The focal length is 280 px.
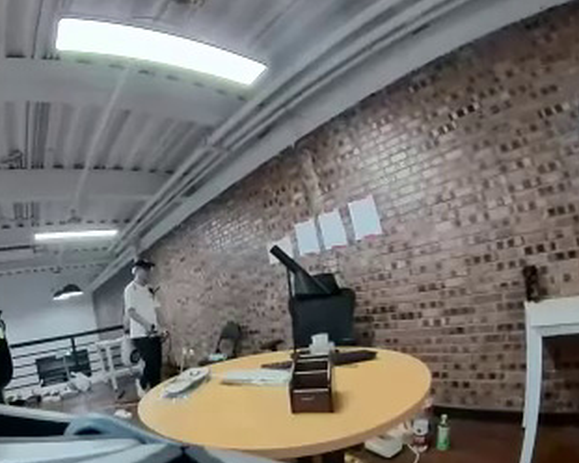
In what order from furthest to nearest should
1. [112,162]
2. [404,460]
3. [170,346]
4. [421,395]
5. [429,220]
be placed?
1. [170,346]
2. [112,162]
3. [429,220]
4. [404,460]
5. [421,395]

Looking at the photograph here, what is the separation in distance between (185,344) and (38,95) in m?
3.842

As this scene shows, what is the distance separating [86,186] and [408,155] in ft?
10.754

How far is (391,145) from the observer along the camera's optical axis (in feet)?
7.387

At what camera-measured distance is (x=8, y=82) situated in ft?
4.225

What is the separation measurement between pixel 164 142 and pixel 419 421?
3.493 meters

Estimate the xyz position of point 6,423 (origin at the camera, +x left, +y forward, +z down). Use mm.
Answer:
(120, 61, 81)

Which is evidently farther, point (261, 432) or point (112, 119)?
point (112, 119)

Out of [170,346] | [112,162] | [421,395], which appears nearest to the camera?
[421,395]

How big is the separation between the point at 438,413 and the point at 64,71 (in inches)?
145.77

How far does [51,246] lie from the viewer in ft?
12.948

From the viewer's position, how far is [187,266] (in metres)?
3.946

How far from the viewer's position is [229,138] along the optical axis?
9.116 feet

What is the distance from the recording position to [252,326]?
3.101 metres

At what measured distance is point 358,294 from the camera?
93.07 inches

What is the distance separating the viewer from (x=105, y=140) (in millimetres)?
2625

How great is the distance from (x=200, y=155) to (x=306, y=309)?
1.856 m

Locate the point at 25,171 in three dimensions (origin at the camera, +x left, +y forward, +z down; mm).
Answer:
(2846, 2327, -895)

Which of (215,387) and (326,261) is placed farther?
(326,261)

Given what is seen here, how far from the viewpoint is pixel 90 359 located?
3652 mm

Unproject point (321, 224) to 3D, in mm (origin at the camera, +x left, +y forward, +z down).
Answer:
(-277, 2618, -67)

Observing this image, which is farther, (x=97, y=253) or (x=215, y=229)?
(x=97, y=253)

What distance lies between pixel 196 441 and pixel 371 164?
2268 millimetres
